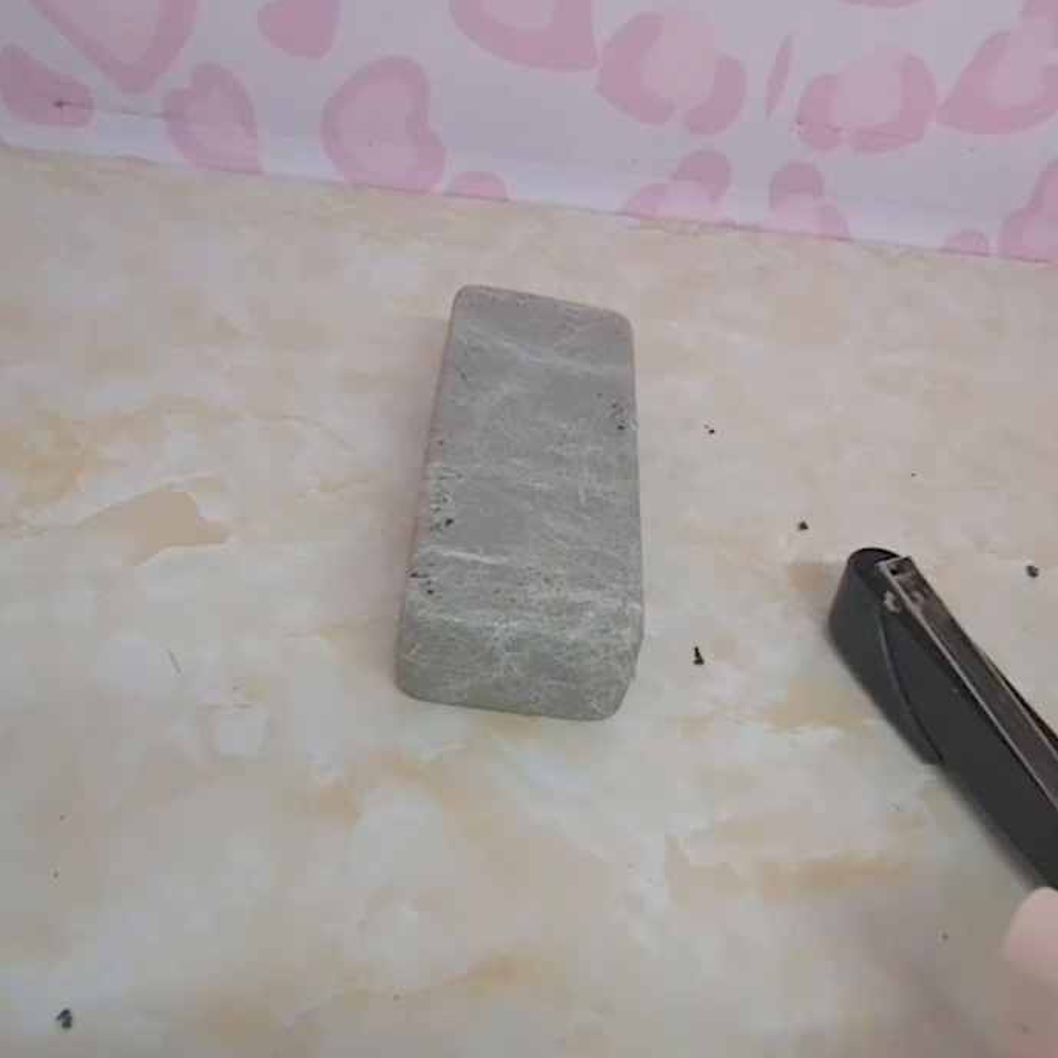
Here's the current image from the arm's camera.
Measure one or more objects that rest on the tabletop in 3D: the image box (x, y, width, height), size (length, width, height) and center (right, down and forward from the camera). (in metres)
1. gray stone block: [396, 287, 247, 433], [0.149, 0.063, 0.036], [0.000, -0.006, 0.335] m

